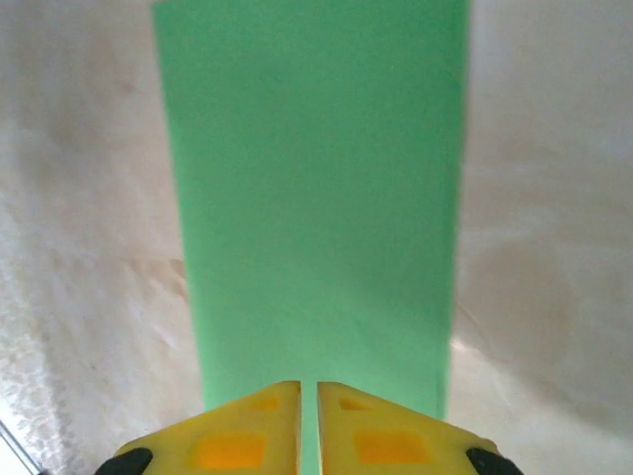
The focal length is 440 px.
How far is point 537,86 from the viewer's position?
7.8cm

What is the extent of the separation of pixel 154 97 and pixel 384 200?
0.311ft

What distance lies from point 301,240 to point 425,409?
0.06 m

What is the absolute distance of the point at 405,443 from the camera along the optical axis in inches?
2.79

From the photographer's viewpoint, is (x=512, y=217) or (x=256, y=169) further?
(x=256, y=169)

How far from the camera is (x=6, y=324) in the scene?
1.248ft

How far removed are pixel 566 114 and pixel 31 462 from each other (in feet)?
1.99

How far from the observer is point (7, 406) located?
1.585 feet

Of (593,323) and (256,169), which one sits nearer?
(593,323)

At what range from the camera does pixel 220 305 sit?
15.9cm

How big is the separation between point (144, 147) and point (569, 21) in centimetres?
14.0

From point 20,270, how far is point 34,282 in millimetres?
26

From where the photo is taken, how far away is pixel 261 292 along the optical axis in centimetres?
14.2

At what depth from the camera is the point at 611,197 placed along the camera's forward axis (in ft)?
0.25

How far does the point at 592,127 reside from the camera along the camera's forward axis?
7.4 centimetres

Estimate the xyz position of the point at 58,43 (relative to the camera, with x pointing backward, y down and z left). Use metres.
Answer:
(-0.183, -0.083, 0.111)

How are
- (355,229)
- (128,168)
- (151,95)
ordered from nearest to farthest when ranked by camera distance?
(355,229), (151,95), (128,168)

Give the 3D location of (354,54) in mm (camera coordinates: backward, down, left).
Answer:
(-98, -41, -9)

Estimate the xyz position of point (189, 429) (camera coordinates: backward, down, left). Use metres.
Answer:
(-0.069, 0.031, 0.020)

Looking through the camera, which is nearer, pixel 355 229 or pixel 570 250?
pixel 570 250

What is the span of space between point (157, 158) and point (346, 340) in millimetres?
95

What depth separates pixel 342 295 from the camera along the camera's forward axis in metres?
0.12

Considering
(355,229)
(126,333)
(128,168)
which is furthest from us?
(126,333)
